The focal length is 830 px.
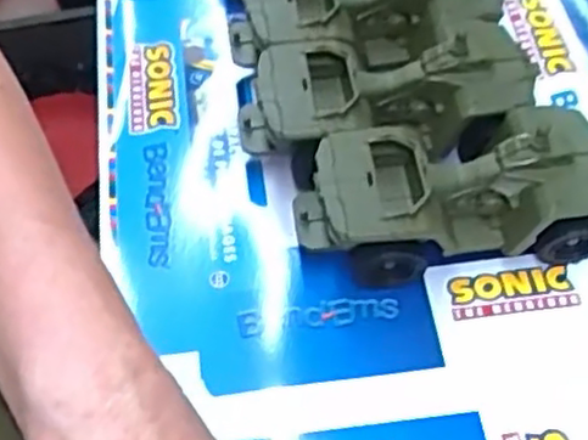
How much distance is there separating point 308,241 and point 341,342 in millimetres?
66

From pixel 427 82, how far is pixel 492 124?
5.0cm

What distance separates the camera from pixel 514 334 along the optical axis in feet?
1.67

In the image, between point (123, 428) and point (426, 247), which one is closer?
point (123, 428)

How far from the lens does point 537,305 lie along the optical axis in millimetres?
517

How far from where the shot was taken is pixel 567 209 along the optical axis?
47.9 centimetres

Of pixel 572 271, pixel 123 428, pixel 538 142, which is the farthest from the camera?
pixel 572 271

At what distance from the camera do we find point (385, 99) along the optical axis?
0.54 meters

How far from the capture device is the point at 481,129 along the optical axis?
535 mm

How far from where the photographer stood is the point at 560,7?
648 millimetres

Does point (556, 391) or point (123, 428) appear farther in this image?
point (556, 391)

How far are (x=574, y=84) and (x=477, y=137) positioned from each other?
0.12 meters

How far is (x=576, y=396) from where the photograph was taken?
483 mm

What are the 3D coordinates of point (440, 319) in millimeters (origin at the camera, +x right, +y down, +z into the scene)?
(90, 61, 514)

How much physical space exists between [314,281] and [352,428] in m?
0.10

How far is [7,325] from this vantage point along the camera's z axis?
197mm

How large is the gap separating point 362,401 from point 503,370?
86 millimetres

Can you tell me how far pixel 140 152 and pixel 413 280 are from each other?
21.3cm

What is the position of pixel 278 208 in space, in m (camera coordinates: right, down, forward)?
(-0.011, -0.008, 0.599)

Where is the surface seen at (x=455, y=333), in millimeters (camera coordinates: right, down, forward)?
(99, 70, 510)

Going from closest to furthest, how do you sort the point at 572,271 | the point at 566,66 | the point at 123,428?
the point at 123,428 → the point at 572,271 → the point at 566,66

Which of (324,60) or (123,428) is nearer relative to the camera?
(123,428)

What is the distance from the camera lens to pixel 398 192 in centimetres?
51.0
